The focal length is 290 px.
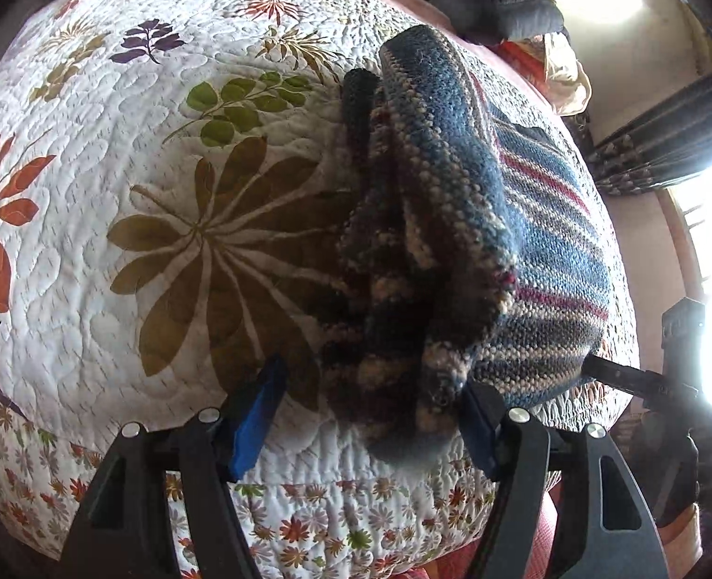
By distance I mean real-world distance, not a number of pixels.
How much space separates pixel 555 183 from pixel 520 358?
0.156 meters

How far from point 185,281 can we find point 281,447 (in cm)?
8.2

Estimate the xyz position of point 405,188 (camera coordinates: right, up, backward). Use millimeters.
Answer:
(17, 35, -94)

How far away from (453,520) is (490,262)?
0.521 feet

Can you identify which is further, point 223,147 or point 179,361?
point 223,147

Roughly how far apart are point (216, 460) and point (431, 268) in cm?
8.3

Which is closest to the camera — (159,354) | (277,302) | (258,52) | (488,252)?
(488,252)

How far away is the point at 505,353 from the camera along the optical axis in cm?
11.4

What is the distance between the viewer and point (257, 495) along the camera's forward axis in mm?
94

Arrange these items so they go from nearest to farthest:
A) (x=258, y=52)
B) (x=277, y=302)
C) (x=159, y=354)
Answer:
(x=159, y=354)
(x=277, y=302)
(x=258, y=52)

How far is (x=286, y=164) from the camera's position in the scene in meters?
0.145

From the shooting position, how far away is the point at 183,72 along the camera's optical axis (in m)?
0.125

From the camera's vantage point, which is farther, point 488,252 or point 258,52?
point 258,52

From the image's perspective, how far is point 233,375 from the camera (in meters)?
0.108

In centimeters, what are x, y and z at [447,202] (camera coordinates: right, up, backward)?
(2.8, 2.6, -8.2)

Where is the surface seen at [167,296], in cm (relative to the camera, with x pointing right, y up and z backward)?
(-7.9, -0.3, -10.3)

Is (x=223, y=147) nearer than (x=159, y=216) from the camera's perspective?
No

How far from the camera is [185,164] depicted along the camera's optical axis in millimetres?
118

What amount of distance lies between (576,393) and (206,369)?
1.092 ft

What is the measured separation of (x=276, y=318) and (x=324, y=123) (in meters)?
0.128

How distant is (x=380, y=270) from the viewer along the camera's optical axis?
10.2 centimetres

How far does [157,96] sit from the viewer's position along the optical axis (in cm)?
11.4

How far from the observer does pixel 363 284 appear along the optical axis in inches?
4.93
